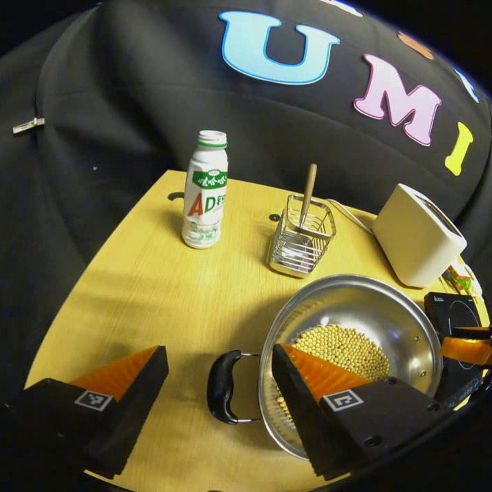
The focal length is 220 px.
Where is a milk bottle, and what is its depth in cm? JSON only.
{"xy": [205, 195], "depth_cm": 28.1}
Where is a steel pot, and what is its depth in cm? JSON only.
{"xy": [384, 307], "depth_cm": 25.3}
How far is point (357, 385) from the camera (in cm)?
7.6
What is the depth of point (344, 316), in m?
0.272
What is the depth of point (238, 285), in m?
0.311
